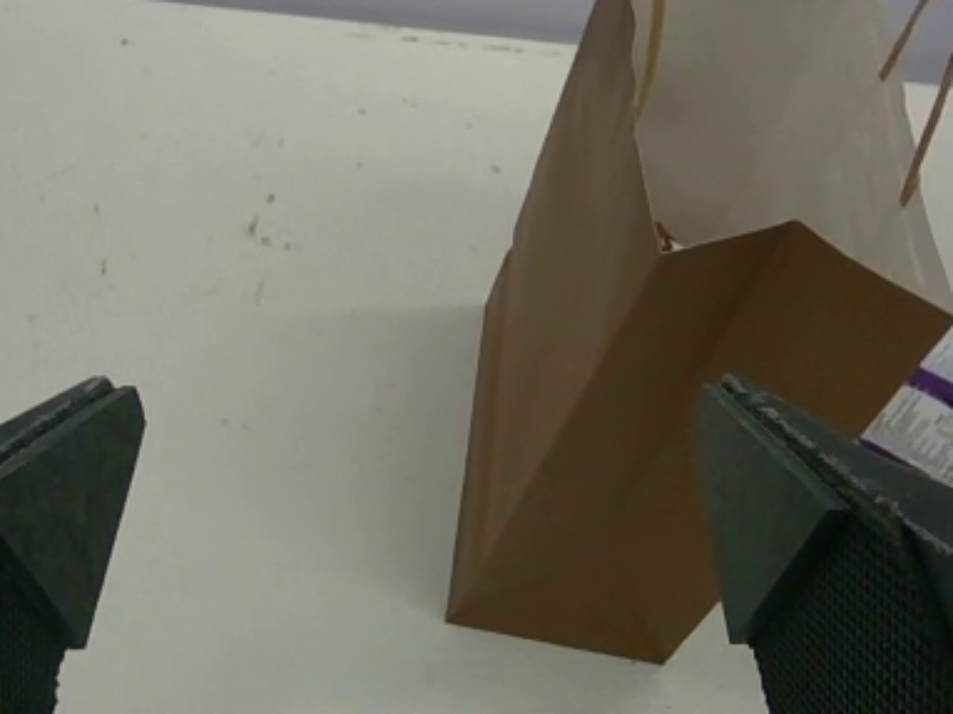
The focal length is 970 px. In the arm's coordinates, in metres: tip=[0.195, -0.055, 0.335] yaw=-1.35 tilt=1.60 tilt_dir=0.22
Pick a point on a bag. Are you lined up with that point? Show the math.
Bag: at (732, 242)
Where the gripper would land if lowered straight down: below the picture
Offset right in the picture ≈ 0.104 m
Offset up in the picture ≈ 0.123 m
Picture right, in the arm's axes = (cos(yaw), sin(yaw)) = (cos(-1.35), sin(-1.35)) = (0.219, -0.976)
Picture up, in the arm's axes = (-sin(yaw), cos(yaw)) = (0.976, 0.219)
Move = offset right * picture right + offset up * picture up = 0.104 * (0.219, -0.976) + 0.123 * (0.976, 0.219) = (0.143, -0.075) m
Target = tip + move = (0.195, -0.055) + (0.143, -0.075) = (0.338, -0.130) m
Length of the move = sqrt(0.143^2 + (-0.075)^2) = 0.161 m
Lined up (within 0.02 m)? 0.161 >= 0.02, so no
